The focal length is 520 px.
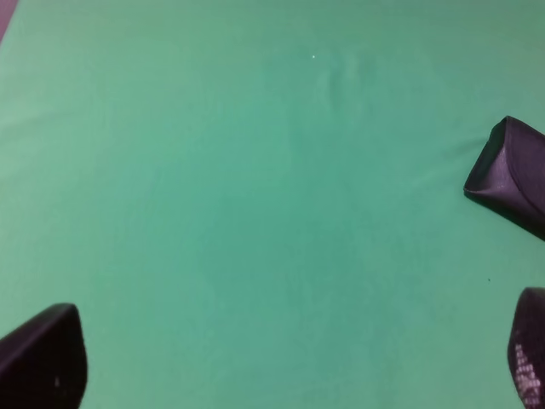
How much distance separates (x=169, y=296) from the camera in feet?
1.279

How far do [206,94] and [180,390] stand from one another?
0.828 ft

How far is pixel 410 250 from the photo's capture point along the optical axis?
0.404 meters

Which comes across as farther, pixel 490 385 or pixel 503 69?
pixel 503 69

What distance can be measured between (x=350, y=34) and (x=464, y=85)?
0.117 metres

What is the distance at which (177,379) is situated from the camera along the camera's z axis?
1.194ft

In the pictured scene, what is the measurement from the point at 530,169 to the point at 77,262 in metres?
0.351

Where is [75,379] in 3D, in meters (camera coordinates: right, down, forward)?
(-0.039, 0.036, 0.105)

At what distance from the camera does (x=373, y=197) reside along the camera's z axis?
423 mm

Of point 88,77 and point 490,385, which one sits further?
point 88,77

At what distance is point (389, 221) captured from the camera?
1.359 feet

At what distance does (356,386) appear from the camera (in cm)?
36.2

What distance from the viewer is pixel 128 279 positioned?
39.5 cm

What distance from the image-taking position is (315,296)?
0.389 metres

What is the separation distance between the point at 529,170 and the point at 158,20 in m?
0.359

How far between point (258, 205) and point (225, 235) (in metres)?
0.037

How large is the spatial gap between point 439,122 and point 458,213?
87mm

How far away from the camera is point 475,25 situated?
50.3 cm

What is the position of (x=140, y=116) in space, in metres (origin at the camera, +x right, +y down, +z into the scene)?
(-0.115, -0.075, 0.458)

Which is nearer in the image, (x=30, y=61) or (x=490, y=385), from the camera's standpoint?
(x=490, y=385)

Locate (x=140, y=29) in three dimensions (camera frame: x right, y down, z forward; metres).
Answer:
(-0.126, -0.165, 0.502)
